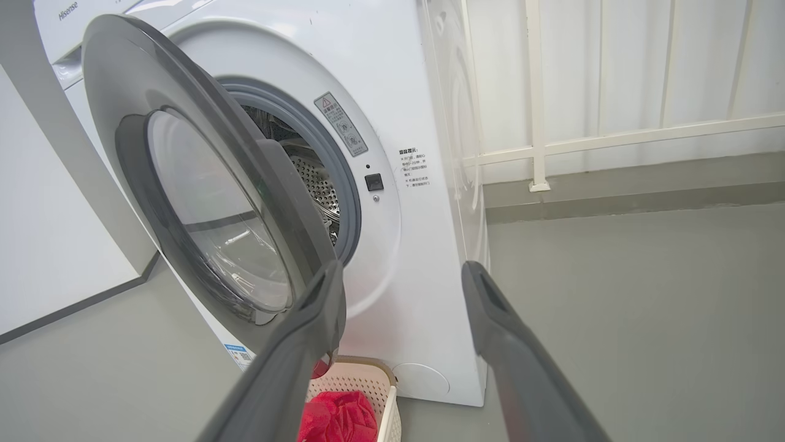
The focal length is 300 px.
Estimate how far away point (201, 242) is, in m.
0.505
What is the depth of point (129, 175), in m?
0.428
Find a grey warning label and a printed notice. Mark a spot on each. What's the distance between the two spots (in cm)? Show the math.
Grey warning label: pixel (328, 105), depth ≈ 34.5 cm
Printed notice: pixel (413, 158), depth ≈ 33.1 cm
Difference across the image ≈ 11.7 cm
Depth difference = 34.5 − 33.1 = 1.4 cm
Distance = √(difference across the image² + depth difference²) = √(11.7² + 1.4²) = 11.8 cm
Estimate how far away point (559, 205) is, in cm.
94.3
